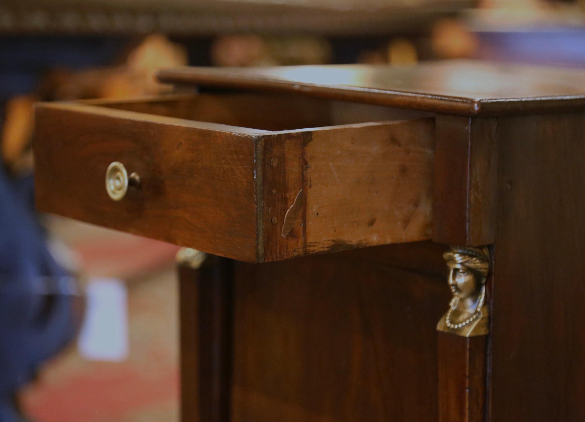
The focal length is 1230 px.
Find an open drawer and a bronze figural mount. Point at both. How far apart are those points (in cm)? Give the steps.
Open drawer: at (239, 172), depth ≈ 88.2 cm
Bronze figural mount: at (466, 291), depth ≈ 95.2 cm
Difference in the image plane ≈ 19.5 cm
Depth difference = 95.2 - 88.2 = 7.0 cm
Distance = √(difference in the image plane² + depth difference²) = √(19.5² + 7.0²) = 20.7 cm
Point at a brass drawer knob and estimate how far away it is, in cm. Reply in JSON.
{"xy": [119, 181], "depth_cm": 99.2}
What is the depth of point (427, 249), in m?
1.018
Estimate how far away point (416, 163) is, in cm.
94.3
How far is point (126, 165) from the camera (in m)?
0.988
